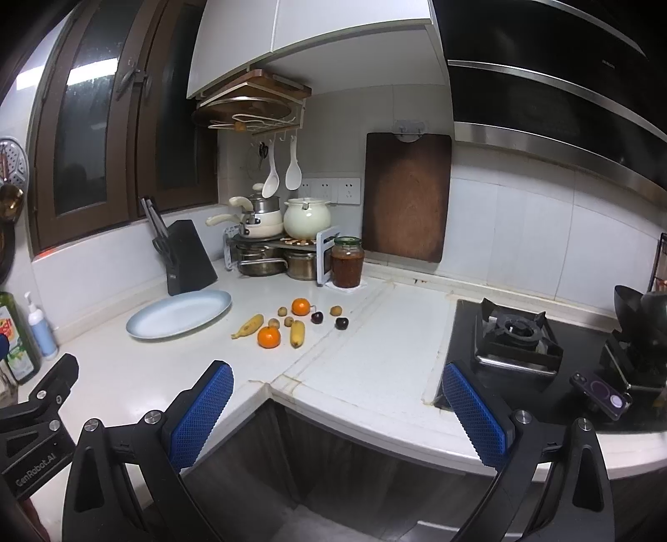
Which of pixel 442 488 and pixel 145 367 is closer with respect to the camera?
pixel 442 488

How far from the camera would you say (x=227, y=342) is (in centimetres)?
51.5

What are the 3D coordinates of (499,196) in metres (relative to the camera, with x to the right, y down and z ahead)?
(0.470, -0.262, 0.605)

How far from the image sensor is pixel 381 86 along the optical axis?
25.19 inches

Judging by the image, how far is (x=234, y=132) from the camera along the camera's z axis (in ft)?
2.68

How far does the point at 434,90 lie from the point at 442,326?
69.5 cm

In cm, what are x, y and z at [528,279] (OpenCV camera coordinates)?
(59.1, -2.2, 63.5)

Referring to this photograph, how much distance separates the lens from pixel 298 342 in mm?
502

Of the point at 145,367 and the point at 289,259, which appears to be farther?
the point at 289,259

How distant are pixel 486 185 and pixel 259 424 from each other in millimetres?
828

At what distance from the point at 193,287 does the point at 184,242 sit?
15.0 centimetres

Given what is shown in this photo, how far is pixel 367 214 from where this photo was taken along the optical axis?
807 millimetres

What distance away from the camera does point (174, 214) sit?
2.375ft

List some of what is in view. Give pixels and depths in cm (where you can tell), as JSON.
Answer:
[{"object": "phone", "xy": [600, 395]}, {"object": "pale blue oval plate", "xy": [179, 314], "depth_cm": 60.7}, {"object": "gas hob", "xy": [517, 334], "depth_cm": 46.8}]

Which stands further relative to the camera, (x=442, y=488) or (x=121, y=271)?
(x=121, y=271)

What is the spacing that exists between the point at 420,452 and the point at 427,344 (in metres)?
0.26

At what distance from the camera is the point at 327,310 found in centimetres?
66.5

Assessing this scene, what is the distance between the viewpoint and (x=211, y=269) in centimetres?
79.9
